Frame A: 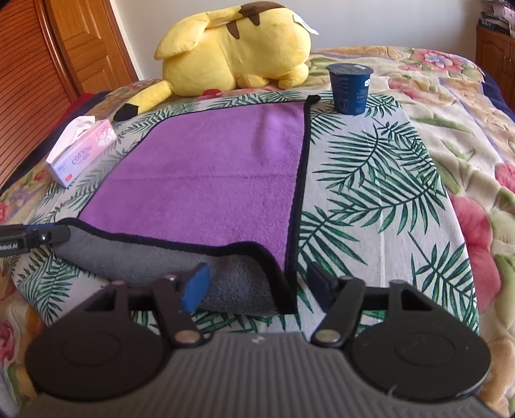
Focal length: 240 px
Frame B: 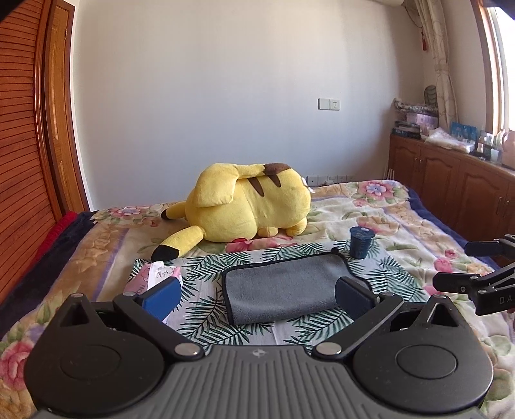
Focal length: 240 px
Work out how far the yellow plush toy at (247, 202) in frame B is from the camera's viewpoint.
68.8 centimeters.
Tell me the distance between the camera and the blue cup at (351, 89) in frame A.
27.2 centimeters.
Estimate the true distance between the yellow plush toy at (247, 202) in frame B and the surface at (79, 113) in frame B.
161.1 centimeters.
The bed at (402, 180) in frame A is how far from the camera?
20.3 centimeters.
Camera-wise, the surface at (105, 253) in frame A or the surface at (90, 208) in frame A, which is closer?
The surface at (105, 253) in frame A.
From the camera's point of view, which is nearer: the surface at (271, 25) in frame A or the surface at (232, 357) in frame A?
The surface at (232, 357) in frame A.
